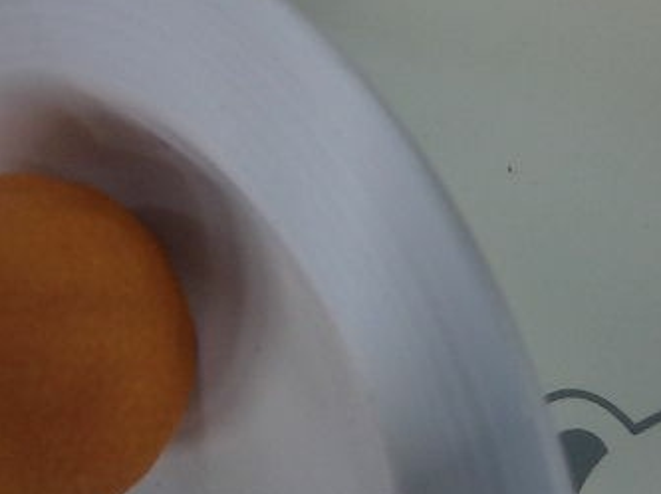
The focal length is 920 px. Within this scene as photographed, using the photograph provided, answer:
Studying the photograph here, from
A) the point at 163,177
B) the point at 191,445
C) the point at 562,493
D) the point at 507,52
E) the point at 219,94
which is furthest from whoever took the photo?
the point at 507,52

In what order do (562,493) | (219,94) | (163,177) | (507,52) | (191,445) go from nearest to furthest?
(562,493) → (219,94) → (163,177) → (191,445) → (507,52)

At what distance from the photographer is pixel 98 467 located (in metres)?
0.165

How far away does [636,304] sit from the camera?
0.218 metres

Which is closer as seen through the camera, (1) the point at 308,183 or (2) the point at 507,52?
(1) the point at 308,183

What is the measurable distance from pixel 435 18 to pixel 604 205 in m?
0.069

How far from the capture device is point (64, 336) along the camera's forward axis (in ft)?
0.543

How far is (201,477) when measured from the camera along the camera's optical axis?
198 millimetres

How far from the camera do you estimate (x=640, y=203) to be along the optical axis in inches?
8.50

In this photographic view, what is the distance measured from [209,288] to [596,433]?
0.349 feet

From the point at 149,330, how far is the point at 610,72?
0.406ft

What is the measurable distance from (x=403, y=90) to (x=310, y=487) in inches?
4.75

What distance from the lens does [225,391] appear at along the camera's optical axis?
0.612ft

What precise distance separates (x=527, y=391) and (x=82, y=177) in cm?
10.5

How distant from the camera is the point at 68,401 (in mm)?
162

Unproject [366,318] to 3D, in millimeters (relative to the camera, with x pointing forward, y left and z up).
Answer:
(119, -5, -9)

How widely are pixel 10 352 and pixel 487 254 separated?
128 mm

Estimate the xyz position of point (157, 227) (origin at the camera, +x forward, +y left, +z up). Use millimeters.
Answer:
(181, 34, 4)

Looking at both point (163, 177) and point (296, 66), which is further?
point (163, 177)

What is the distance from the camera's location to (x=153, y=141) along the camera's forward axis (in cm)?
15.6

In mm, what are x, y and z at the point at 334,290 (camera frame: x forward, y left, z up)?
(122, -1, -6)

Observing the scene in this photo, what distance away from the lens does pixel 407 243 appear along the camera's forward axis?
115 mm

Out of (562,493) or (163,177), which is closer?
(562,493)
